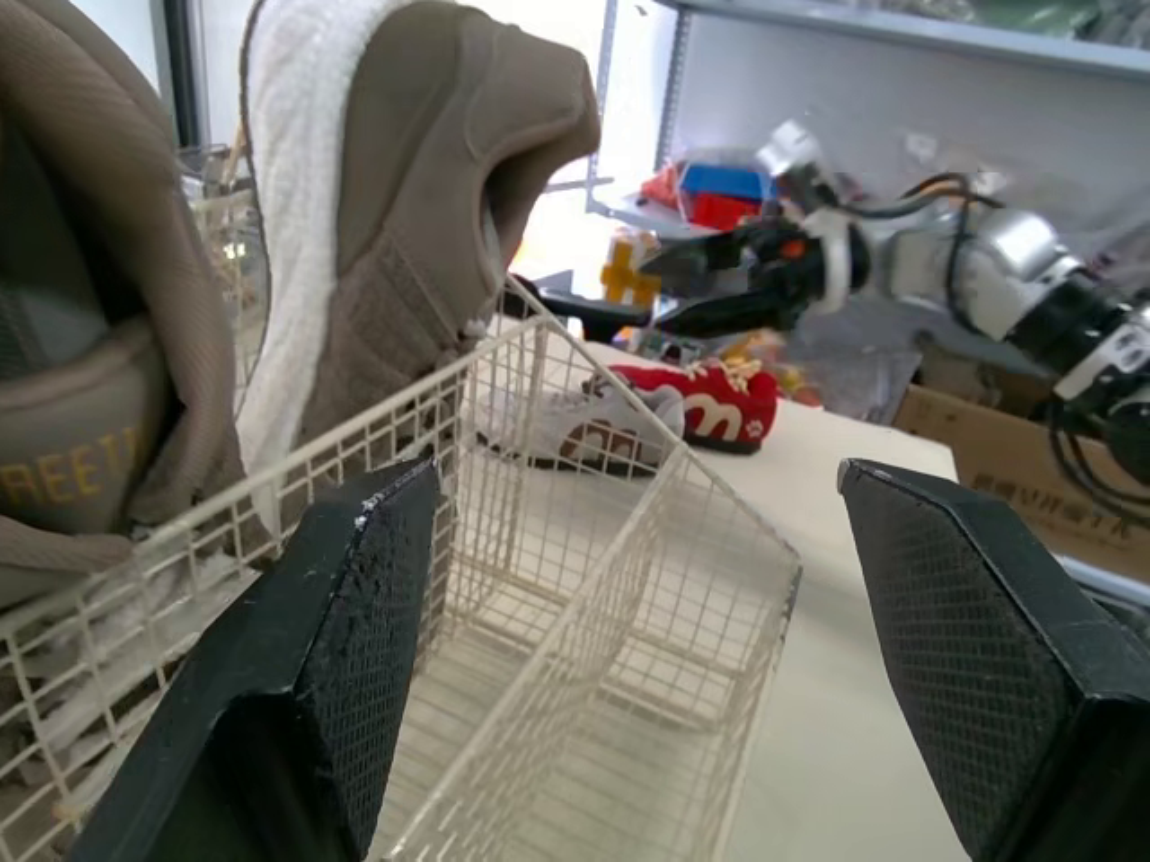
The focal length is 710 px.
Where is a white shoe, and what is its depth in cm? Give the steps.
Pixel: (568, 440)
Opposite edges: (579, 470), (581, 393)
Apparent size = sqrt((581 - 579)^2 + (470 - 393)^2) = 77 px
Real size ≈ 5.9 cm
Depth = focal length * real size / apparent size = 710 * 5.9 / 77 = 54.4 cm
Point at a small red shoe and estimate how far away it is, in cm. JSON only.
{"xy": [728, 399], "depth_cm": 59.8}
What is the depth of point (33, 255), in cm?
12.4
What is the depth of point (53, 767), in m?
0.160
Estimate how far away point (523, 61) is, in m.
0.219
